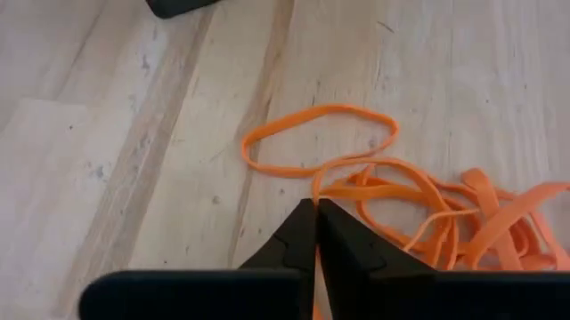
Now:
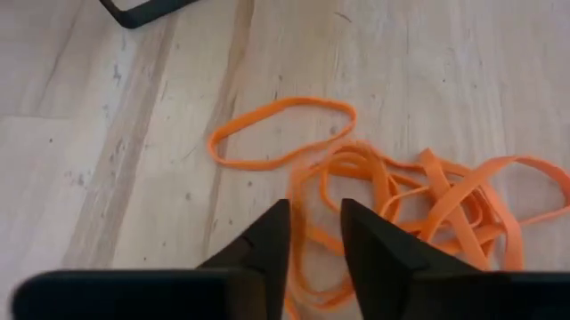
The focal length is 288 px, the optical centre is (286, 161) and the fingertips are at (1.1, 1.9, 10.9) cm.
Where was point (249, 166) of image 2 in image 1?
[283, 172]
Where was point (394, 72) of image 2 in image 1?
[437, 88]
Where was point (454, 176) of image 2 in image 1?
[501, 200]
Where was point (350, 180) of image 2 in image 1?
[390, 197]
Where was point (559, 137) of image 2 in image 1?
out of view
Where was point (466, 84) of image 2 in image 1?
[510, 107]
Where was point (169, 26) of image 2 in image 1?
[204, 19]
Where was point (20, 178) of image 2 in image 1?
[34, 165]
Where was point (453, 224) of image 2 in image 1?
[498, 251]
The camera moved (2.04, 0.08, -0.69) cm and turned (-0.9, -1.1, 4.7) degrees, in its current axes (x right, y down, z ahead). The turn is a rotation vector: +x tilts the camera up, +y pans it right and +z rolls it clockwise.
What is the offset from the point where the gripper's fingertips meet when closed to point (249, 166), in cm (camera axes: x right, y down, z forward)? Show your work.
Same point in image 1: (283, 172)
Lens distortion: small
Corrected for the turn = (283, 172) rotated by (0.9, 1.1, -4.7) degrees = (289, 167)
Parallax in x = 289 - 249 = 40 px
Pixels from centre = 289 - 286 = 3 px
Depth = (focal length × move right - pixels from centre × move ahead) / parallax = (288 × 2.04 - 3 × (-0.69)) / 40 = (587.52 - (-2.07)) / 40 = 589.59 / 40 = 14.7 cm
Right of the camera = (x - centre x) × depth / focal length = (249 - 286) × 14.7 / 288 = -1.9 cm
Down from the camera = (y - centre y) × depth / focal length = (166 - 161) × 14.7 / 288 = 0.3 cm
From the fingertips = (right, down, depth) - fingertips = (-1.9, 0.3, 14.7) - (1.1, 1.9, 10.9) = (-3.0, -1.6, 3.8) cm
Between the fingers? no
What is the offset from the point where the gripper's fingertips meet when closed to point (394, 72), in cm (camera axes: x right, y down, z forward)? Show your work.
Same point in image 1: (437, 88)
Lens distortion: small
Corrected for the turn = (437, 88) rotated by (0.9, 1.1, -4.7) degrees = (438, 70)
Parallax in x = 438 - 394 = 44 px
Pixels from centre = 438 - 286 = 152 px
Depth = (focal length × move right - pixels from centre × move ahead) / parallax = (288 × 2.04 - 152 × (-0.69)) / 44 = (587.52 - (-104.88)) / 44 = 692.4 / 44 = 15.7 cm
Right of the camera = (x - centre x) × depth / focal length = (394 - 286) × 15.7 / 288 = 5.9 cm
Down from the camera = (y - centre y) × depth / focal length = (72 - 161) × 15.7 / 288 = -4.9 cm
From the fingertips = (right, down, depth) - fingertips = (5.9, -4.9, 15.7) - (1.1, 1.9, 10.9) = (4.8, -6.8, 4.8) cm
Between the fingers? no
